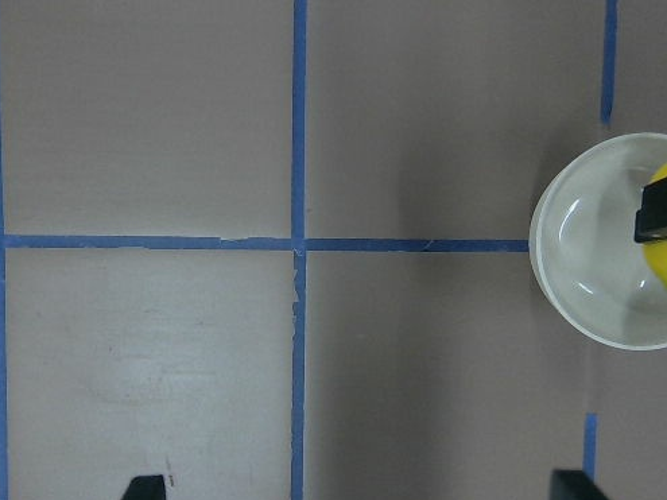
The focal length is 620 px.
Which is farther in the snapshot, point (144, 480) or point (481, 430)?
point (481, 430)

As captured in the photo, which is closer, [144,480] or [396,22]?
[144,480]

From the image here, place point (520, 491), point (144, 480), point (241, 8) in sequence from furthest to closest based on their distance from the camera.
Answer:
point (520, 491), point (241, 8), point (144, 480)

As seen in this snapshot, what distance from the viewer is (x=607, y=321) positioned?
1.557 feet

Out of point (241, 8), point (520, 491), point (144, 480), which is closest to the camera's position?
point (144, 480)

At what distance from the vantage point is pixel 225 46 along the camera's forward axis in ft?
1.593

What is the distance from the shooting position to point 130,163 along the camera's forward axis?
19.14 inches

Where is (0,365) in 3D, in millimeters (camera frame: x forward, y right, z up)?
(488, -267, -93)

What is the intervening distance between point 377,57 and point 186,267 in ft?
0.733

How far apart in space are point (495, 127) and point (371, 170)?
103 millimetres

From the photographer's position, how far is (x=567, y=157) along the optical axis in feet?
1.662

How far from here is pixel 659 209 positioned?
33.5 cm

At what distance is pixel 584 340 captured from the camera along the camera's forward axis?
1.690 feet

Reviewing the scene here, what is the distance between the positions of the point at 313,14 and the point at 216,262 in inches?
8.18

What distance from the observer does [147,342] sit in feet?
1.620

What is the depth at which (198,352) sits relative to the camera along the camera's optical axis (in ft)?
1.629

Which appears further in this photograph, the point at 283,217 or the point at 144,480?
the point at 283,217

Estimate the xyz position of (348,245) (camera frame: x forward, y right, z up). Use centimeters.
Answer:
(49.9, 1.2, 0.3)

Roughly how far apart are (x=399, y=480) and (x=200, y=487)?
0.534 ft

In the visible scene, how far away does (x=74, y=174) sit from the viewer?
48.4 cm

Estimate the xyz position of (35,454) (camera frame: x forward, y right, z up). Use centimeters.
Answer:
(49.3, -24.1, -16.6)

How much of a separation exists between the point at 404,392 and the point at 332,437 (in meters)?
0.069

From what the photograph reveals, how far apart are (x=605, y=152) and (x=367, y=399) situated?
258 millimetres
